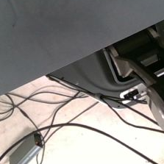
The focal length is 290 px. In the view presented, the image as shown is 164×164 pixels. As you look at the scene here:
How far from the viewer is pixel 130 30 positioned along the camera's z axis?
1.007 feet

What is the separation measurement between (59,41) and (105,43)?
5.0 centimetres

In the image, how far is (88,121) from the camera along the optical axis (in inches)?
64.24

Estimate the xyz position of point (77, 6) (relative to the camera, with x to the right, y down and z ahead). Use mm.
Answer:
(-4, -74, 278)

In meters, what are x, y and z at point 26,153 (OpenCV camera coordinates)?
(-0.299, 0.378, 1.588)

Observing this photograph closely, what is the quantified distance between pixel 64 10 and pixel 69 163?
1619mm

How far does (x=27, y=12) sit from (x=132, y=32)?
0.11 m

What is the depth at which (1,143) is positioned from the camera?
1.59 m

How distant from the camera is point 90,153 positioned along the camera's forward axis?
1.79 metres

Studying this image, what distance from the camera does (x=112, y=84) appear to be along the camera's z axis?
3.520 feet

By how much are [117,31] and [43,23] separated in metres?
0.08

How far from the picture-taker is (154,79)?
699 mm

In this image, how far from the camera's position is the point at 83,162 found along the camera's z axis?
5.972 feet

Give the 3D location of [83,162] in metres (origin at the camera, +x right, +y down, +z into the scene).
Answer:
(0.010, 0.486, 1.816)

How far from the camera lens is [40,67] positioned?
0.30 meters

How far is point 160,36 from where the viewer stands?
40.62 inches
